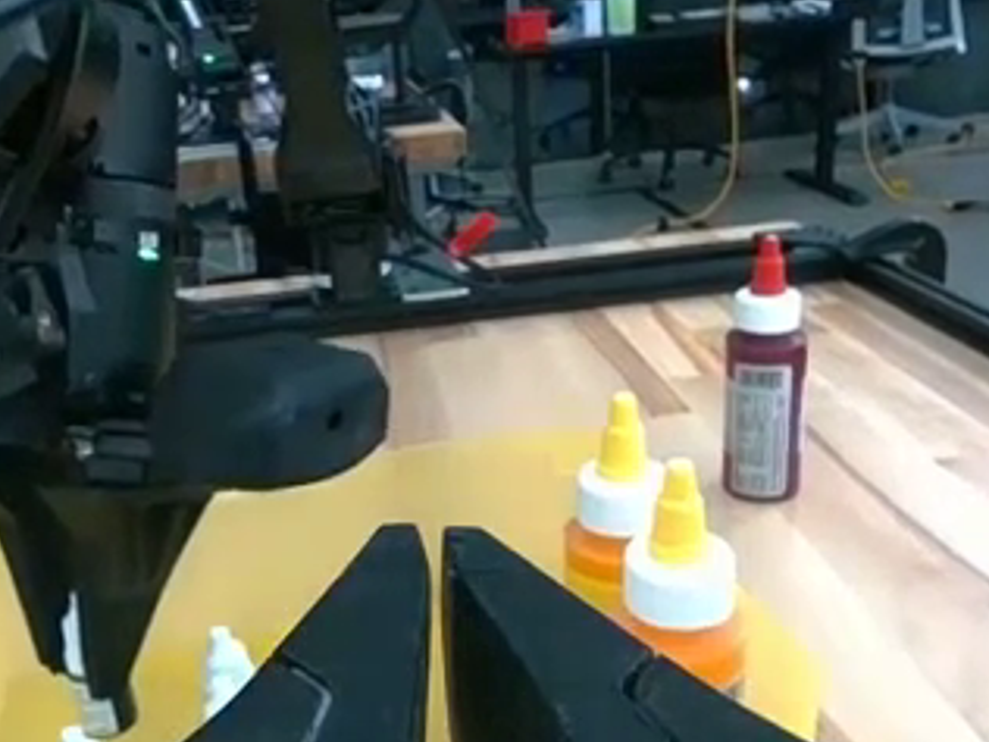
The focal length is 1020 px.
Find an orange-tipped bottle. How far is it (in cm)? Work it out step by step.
Location: (680, 558)
Edge pixels: (629, 589), (734, 575)
Size in the image = sqrt((734 - 629)**2 + (589 - 575)**2) = 106 px
Physical size ~ 2.5 cm
Distance = focal length * physical size / size in the image = 1020 * 2.5 / 106 = 24.1 cm
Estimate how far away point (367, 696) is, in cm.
6.9
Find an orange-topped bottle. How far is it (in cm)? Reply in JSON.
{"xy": [618, 477], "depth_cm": 29.5}
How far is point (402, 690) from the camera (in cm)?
7.0
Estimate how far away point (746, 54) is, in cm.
424.8
